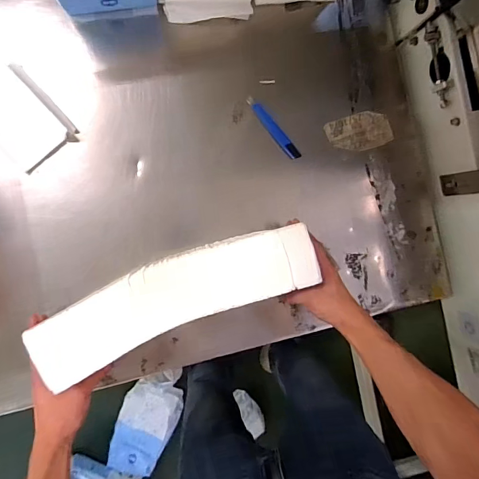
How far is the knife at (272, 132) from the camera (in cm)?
70.3
